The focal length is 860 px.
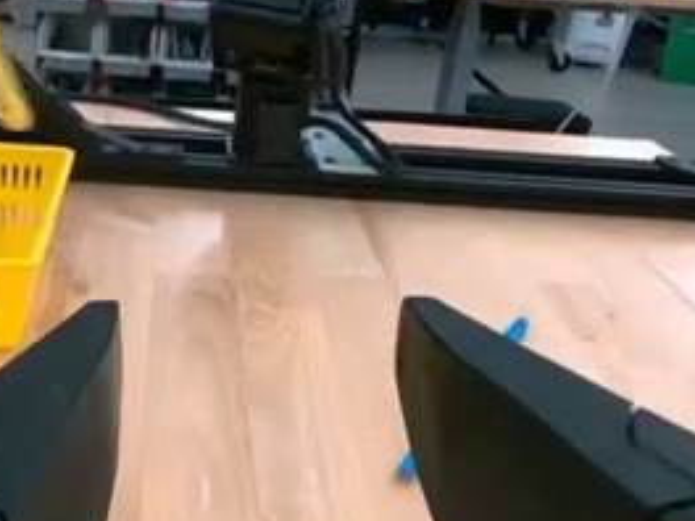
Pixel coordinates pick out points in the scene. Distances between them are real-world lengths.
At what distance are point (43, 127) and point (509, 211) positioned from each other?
0.34 m

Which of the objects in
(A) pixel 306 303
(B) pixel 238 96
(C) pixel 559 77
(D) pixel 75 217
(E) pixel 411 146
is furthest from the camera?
(C) pixel 559 77

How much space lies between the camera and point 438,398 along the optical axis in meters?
0.10

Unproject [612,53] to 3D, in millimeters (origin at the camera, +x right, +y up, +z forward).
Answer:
(1247, 1009, 4353)

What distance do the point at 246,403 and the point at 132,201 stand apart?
8.93 inches

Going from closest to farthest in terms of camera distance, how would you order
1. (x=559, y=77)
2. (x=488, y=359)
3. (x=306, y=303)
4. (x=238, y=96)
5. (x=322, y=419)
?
(x=488, y=359) < (x=322, y=419) < (x=306, y=303) < (x=238, y=96) < (x=559, y=77)

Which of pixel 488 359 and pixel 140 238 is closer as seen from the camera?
pixel 488 359

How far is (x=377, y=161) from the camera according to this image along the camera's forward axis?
64.1cm

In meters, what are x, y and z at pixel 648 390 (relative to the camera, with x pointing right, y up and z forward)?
(0.145, -0.063, 0.467)

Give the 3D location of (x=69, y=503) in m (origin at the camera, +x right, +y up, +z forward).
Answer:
(-0.025, -0.022, 0.074)

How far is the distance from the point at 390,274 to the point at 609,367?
12.8 centimetres

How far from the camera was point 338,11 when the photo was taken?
59.9 cm

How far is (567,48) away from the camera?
4.53 m

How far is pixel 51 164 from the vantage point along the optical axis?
48.3cm

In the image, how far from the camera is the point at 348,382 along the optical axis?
428mm

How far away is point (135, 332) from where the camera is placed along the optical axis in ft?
1.41

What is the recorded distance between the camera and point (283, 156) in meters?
0.62

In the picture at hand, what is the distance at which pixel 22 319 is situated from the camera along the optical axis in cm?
38.6

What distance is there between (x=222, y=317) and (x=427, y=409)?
0.37 m

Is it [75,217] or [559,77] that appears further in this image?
[559,77]

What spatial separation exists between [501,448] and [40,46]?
230.1 centimetres

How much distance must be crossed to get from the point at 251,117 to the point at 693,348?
0.31 metres

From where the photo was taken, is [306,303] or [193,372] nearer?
[193,372]
